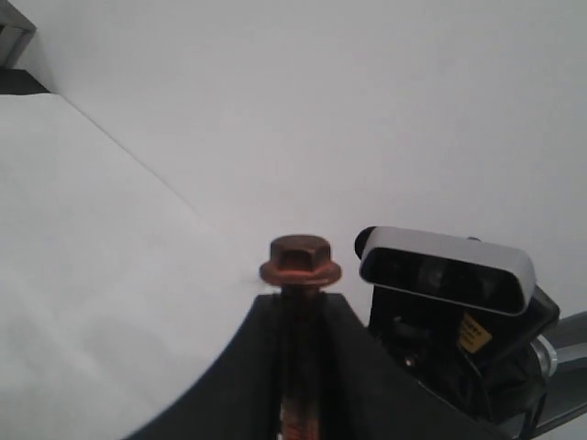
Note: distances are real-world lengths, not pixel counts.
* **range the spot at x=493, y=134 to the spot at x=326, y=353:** 53.7 centimeters.
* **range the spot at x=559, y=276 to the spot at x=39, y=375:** 59.4 centimeters.
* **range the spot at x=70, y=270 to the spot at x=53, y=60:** 39.6 centimeters.
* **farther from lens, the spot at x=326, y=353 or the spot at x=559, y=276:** The spot at x=559, y=276.
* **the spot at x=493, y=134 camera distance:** 55.7 centimeters.
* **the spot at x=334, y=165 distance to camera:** 62.7 centimeters.
